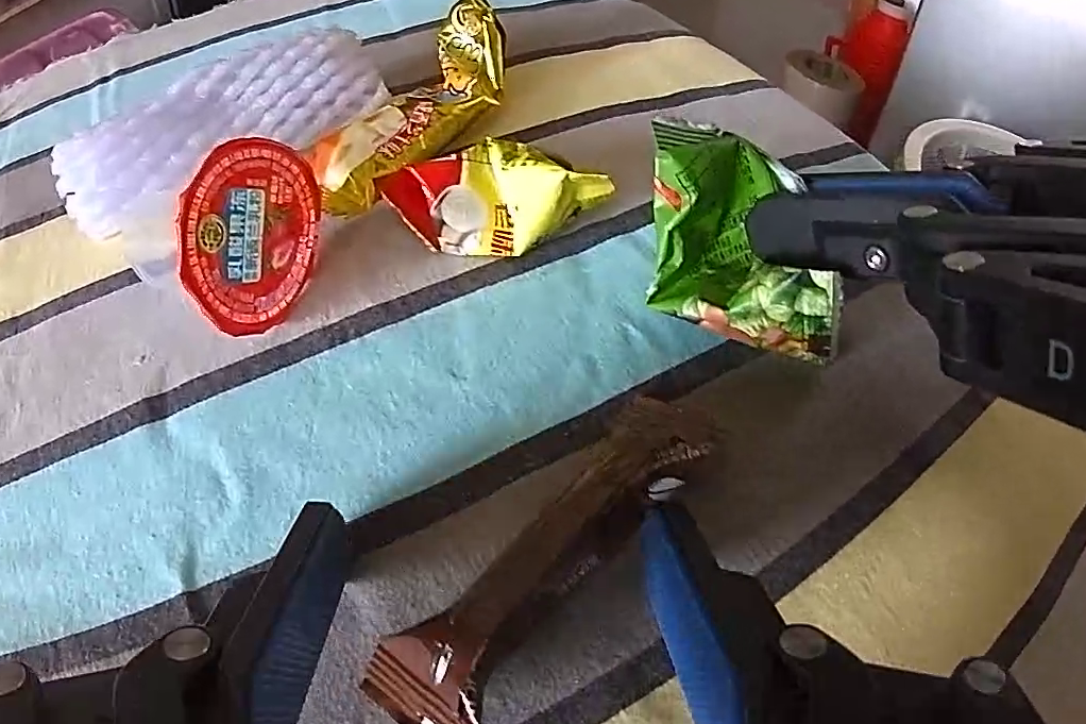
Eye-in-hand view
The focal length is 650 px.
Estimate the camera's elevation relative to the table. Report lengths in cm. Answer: 12.1 centimeters
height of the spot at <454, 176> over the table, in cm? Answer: 2.1 centimeters
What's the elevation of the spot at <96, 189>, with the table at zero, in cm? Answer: 2.7 centimeters
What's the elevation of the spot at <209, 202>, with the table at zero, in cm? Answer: 3.6 centimeters
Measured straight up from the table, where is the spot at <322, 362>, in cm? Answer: 0.0 centimeters
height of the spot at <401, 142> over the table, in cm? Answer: 1.7 centimeters
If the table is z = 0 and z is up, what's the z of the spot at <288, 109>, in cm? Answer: 2.2 centimeters
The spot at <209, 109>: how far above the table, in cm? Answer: 2.9 centimeters
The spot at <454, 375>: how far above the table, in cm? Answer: 0.0 centimeters
